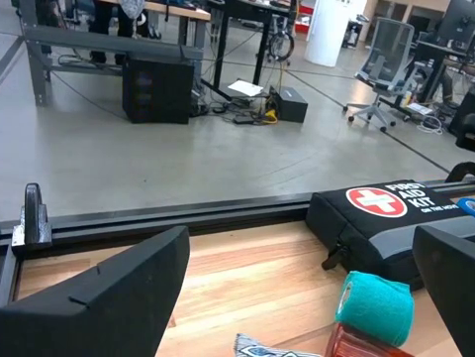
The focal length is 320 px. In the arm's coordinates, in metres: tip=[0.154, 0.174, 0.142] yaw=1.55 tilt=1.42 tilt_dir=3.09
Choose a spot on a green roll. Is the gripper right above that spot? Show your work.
Green roll: at (376, 305)
Where the gripper would land: below the image
Gap right in the image: about 0.096 m
Gap up in the image: about 0.086 m
Image right, in the arm's axes = (cos(yaw), sin(yaw)) = (cos(1.55), sin(1.55)) = (0.021, 1.000)
Image up, in the arm's axes = (-sin(yaw), cos(yaw)) = (-1.000, 0.021)
Move = gap right * image right + gap up * image up = 0.096 * (0.021, 1.000) + 0.086 * (-1.000, 0.021) = (-0.084, 0.098) m
Goal = tip + move = (0.154, 0.174) + (-0.084, 0.098) = (0.070, 0.272) m
Length of the move = sqrt((-0.084)^2 + 0.098^2) = 0.129 m
Lined up (within 0.02 m)? 0.129 >= 0.02, so no
